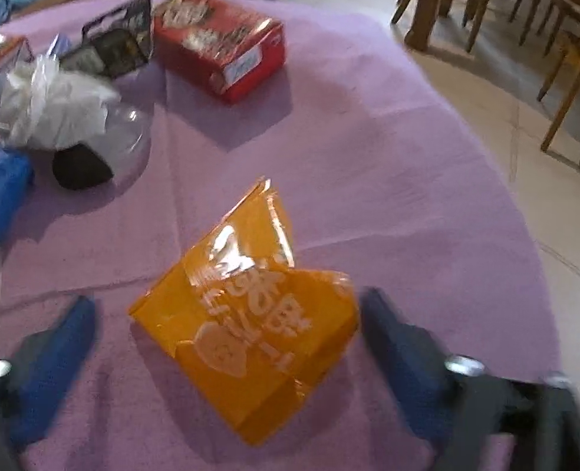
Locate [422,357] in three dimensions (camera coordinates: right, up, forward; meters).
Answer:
(0.033, -0.030, 0.081)

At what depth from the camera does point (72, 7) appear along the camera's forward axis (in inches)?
9.73

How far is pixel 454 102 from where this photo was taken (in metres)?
1.336

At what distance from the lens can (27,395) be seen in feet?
0.193

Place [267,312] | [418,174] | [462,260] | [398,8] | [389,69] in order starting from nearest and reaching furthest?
[267,312], [462,260], [418,174], [389,69], [398,8]

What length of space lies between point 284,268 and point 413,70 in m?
0.181

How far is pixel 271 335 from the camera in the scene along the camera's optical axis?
95 millimetres

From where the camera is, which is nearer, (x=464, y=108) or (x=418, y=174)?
(x=418, y=174)

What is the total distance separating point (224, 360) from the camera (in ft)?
0.308

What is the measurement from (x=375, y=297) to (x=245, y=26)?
15.3 centimetres

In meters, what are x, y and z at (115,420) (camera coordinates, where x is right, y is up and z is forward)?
(-0.053, -0.062, 0.097)

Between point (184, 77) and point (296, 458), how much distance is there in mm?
188

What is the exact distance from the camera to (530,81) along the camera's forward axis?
1.545 meters

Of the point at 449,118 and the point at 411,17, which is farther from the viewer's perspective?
the point at 411,17

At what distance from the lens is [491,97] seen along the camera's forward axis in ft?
4.587

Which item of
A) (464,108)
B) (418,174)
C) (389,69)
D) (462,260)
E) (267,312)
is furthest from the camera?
(464,108)

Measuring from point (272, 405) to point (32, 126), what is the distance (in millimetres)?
147

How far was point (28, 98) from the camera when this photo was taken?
0.396 ft

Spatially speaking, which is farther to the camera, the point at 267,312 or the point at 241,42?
the point at 241,42

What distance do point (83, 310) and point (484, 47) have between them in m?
2.258

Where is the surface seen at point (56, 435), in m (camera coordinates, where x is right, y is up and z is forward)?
(-0.073, -0.070, 0.089)

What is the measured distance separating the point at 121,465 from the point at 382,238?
124 mm

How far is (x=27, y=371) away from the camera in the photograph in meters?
0.063
